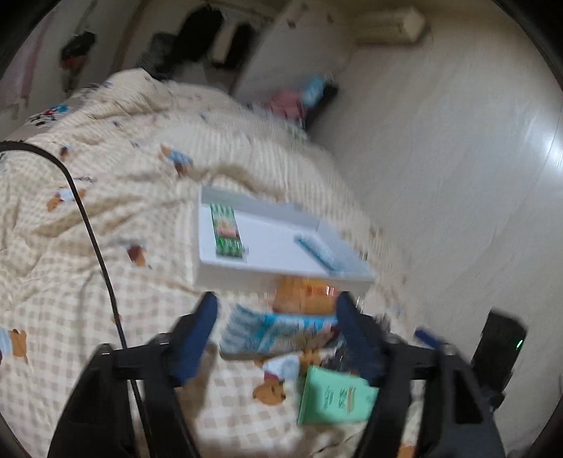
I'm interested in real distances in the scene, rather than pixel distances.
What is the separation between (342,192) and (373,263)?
1.596ft

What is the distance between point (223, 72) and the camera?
1.850 m

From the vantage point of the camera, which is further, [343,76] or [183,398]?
[343,76]

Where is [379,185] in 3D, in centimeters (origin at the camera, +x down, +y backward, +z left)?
(-26.1, -91.7, -48.9)

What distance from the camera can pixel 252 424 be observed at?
0.352 ft

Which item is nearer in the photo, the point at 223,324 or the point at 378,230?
the point at 223,324

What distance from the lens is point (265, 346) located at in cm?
15.0

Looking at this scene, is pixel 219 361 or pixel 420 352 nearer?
pixel 420 352

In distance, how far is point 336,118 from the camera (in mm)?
1339

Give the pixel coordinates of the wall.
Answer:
[457, 176]

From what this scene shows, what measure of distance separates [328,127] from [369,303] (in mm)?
1455

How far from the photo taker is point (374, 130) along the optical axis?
3.231ft

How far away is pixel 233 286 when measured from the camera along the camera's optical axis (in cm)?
22.2

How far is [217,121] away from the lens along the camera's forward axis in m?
0.711

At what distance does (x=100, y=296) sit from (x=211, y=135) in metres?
0.432

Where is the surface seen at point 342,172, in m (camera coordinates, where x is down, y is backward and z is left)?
(-0.397, -1.180, -0.392)

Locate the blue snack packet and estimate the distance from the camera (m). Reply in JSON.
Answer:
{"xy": [274, 335], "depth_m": 0.147}

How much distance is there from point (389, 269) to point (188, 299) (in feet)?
2.082

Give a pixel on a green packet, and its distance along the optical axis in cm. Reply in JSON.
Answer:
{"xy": [227, 231], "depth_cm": 29.8}

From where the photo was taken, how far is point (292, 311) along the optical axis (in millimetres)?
191
